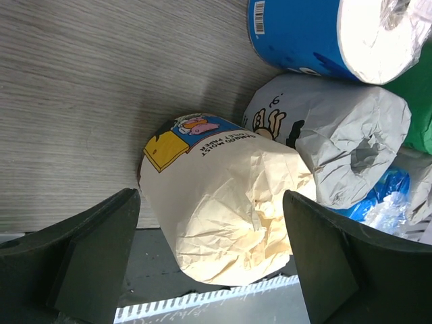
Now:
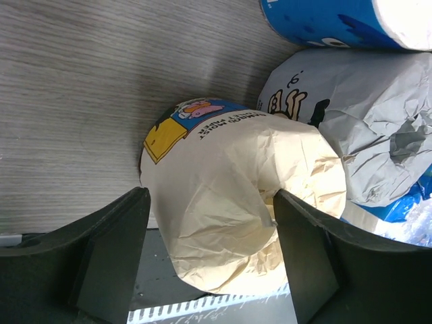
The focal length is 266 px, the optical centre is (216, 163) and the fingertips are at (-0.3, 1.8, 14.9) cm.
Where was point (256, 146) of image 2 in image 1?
[249, 164]
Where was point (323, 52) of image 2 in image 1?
[300, 78]
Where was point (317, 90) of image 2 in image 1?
[294, 111]
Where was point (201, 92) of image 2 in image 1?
[195, 106]
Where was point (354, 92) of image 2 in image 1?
[323, 115]
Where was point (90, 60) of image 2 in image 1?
[101, 76]
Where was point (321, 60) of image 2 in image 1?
[298, 85]
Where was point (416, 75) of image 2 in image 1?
[370, 104]
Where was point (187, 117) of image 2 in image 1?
[188, 132]
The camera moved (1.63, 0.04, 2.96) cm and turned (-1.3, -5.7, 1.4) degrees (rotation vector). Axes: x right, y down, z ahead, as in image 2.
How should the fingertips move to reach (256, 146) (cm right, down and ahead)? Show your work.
Same point in image 1: (249, 164)
Lens distortion: small
Without the rotation = (249, 164) rotated by (1.3, 5.7, -1.4) degrees = (276, 157)
Parallax in x = 276 − 256 = 20 px
Pixels from centre = 276 − 216 = 60 px
Depth = (focal length × move right − pixels from centre × move ahead) / parallax = (266 × 1.63 − 60 × 2.96) / 20 = (433.58 − 177.6) / 20 = 255.98 / 20 = 12.8 cm
Right of the camera = (x − centre x) × depth / focal length = (256 − 216) × 12.8 / 266 = 1.9 cm
Down from the camera = (y − centre y) × depth / focal length = (146 − 163) × 12.8 / 266 = -0.8 cm
Offset = (right, down, depth) − fingertips = (1.9, -0.8, 12.8) − (-0.3, 1.8, 14.9) = (2.2, -2.6, -2.1) cm
Between the fingers? no
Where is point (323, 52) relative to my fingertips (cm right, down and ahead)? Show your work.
Same point in image 1: (300, 78)
Lens distortion: small
Without the rotation = (300, 78) rotated by (1.3, 5.7, -1.4) degrees = (329, 66)
Parallax in y = 66 − 52 = 14 px
Pixels from centre = 66 − 163 = -97 px
Depth = (focal length × move down − pixels from centre × move ahead) / parallax = (266 × 0.04 − (-97) × 2.96) / 14 = (10.64 − (-287.12)) / 14 = 297.76 / 14 = 21.3 cm
Right of the camera ≈ 8.7 cm
Down from the camera ≈ -9.0 cm
Offset = (right, down, depth) − fingertips = (8.7, -9.0, 21.3) − (-0.3, 1.8, 14.9) = (9.0, -10.8, 6.4) cm
Between the fingers? no
